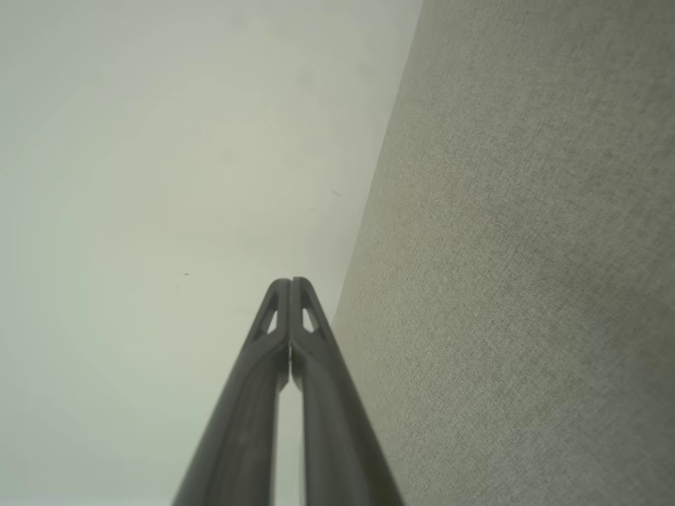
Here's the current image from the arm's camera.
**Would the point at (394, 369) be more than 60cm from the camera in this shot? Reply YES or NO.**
NO

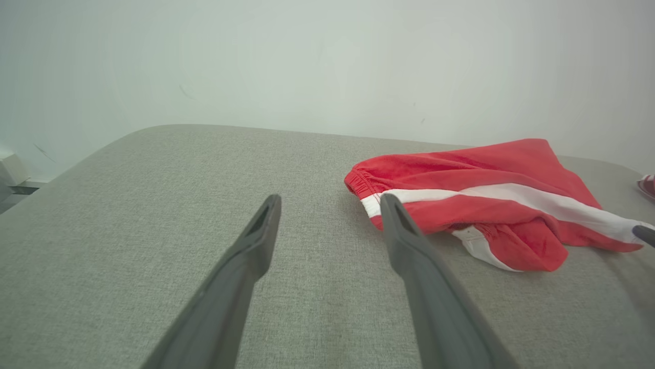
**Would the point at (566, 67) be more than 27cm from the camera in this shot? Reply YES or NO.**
YES

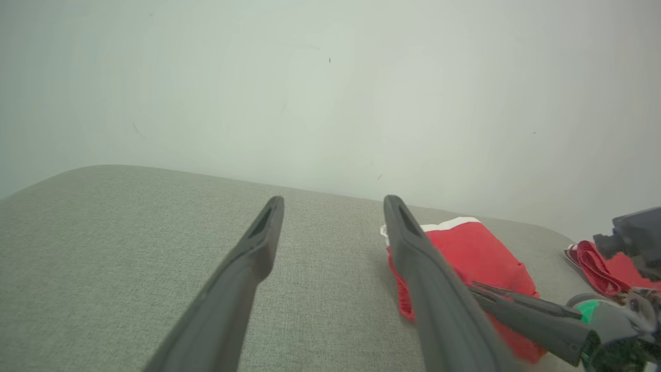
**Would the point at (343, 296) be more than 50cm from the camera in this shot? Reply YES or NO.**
NO

